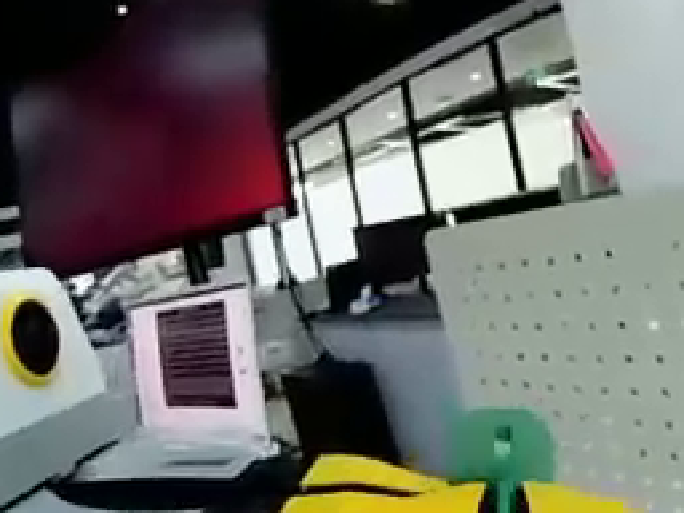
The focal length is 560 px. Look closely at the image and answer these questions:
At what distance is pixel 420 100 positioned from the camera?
466.9cm

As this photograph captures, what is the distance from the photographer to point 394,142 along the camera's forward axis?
5049 mm

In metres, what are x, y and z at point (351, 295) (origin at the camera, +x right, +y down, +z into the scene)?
(0.047, 0.203, 2.987)

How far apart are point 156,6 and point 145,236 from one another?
0.31 meters

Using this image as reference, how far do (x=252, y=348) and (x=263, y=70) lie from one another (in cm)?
37.4

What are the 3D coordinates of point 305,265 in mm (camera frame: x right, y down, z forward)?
(-414, 108, 6439)

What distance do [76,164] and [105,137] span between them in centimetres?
8.4

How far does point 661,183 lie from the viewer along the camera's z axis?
2321 mm

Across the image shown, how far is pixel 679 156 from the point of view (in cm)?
221.7

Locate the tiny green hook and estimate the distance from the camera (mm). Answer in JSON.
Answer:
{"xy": [500, 466], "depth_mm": 121}

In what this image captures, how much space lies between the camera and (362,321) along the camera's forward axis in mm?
2670

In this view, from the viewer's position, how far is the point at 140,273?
4.61m

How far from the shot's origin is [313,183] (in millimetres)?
6187

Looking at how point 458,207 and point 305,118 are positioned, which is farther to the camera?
point 305,118

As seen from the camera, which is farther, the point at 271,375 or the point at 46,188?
the point at 271,375

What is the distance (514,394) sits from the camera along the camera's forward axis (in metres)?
0.46

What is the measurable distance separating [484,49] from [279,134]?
149.15 inches
